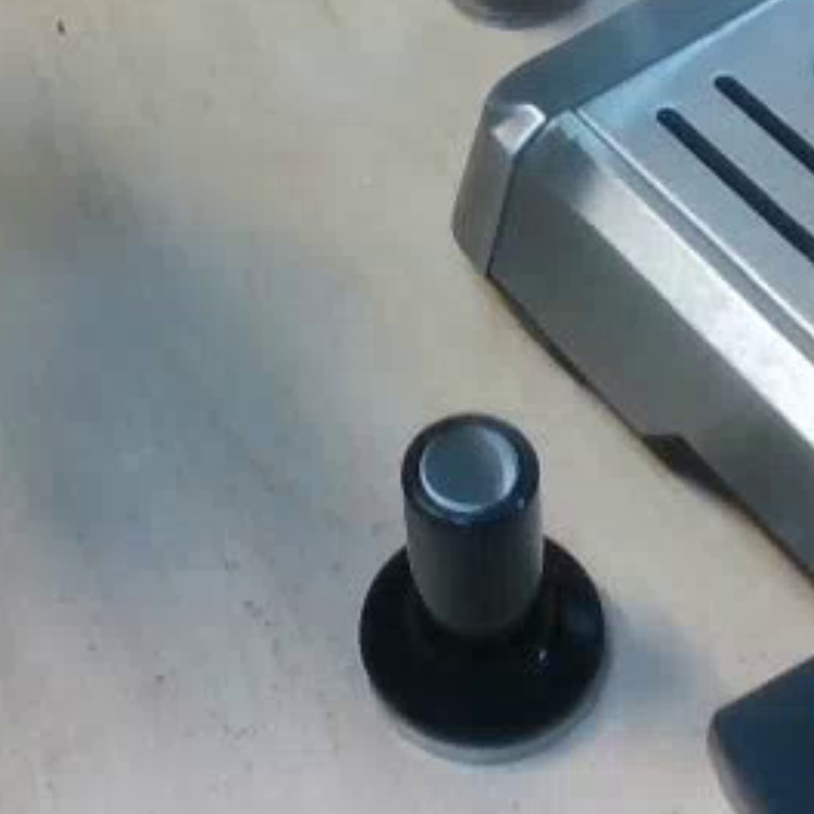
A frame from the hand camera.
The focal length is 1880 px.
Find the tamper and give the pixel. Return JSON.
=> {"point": [482, 587]}
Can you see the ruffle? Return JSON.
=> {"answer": false}
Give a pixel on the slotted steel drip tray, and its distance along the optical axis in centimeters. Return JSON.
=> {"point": [787, 168], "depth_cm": 38.5}
